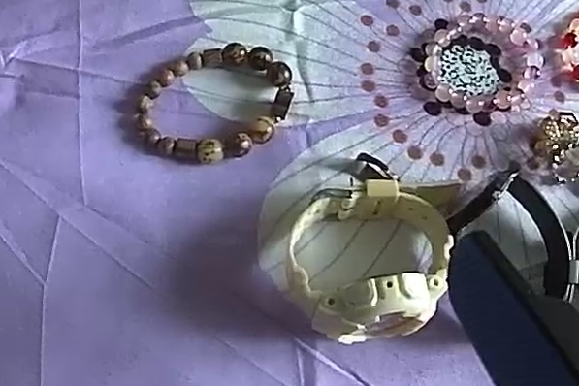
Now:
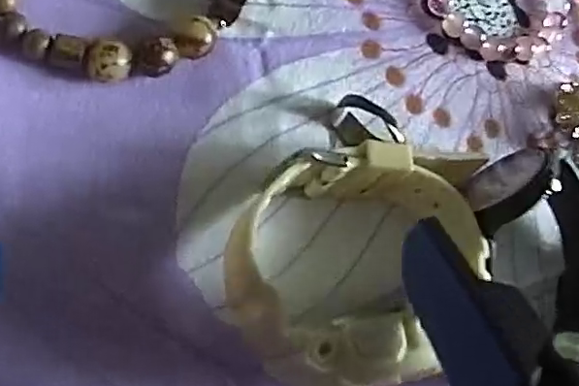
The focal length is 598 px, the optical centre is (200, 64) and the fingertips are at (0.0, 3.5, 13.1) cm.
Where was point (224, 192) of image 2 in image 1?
[285, 222]
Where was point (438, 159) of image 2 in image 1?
[419, 187]
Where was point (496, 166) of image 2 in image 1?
[474, 187]
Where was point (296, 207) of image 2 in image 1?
[334, 227]
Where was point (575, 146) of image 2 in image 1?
[550, 165]
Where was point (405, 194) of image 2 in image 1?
[404, 212]
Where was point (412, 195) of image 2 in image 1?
[408, 213]
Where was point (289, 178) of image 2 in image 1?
[319, 209]
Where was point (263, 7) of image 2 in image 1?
[306, 103]
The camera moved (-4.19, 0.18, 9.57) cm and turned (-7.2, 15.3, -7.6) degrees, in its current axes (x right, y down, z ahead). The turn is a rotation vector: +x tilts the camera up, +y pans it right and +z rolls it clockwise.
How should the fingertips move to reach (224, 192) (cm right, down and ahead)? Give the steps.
Match in image 1: (285, 222)
Lens distortion: small
Without the rotation = (285, 222) rotated by (7.2, -15.3, 7.6) degrees = (108, 143)
Disparity in x = 108 - 224 = -116 px
Pixels from centre = 108 - 200 = -92 px
Depth = (focal length * move right - pixels from centre * move ahead) / disparity = (598 * (-4.19) - (-92) * 9.57) / (-116) = (-2505.62 - (-880.44)) / (-116) = -1625.18 / (-116) = 14.0 cm
Right of the camera = (x - centre x) * depth / focal length = (224 - 200) * 14.0 / 598 = 0.6 cm
Down from the camera = (y - centre y) * depth / focal length = (192 - 64) * 14.0 / 598 = 3.0 cm
Offset = (right, down, depth) - fingertips = (0.6, 3.0, 14.0) - (0.0, 3.5, 13.1) = (0.6, -0.5, 0.9) cm
Between the fingers? maybe
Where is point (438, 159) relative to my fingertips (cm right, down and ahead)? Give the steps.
Match in image 1: (419, 187)
Lens distortion: significant, but it mostly cancels in the depth
Without the rotation = (419, 187) rotated by (7.2, -15.3, 7.6) degrees = (236, 121)
Disparity in x = 236 - 438 = -202 px
Pixels from centre = 236 - 200 = 36 px
Depth = (focal length * move right - pixels from centre * move ahead) / disparity = (598 * (-4.19) - 36 * 9.57) / (-202) = (-2505.62 - 344.52) / (-202) = -2850.14 / (-202) = 14.1 cm
Right of the camera ~ 6.1 cm
Down from the camera ~ 2.4 cm
Offset = (right, down, depth) - fingertips = (6.1, 2.4, 14.1) - (0.0, 3.5, 13.1) = (6.1, -1.1, 1.0) cm
Between the fingers? no
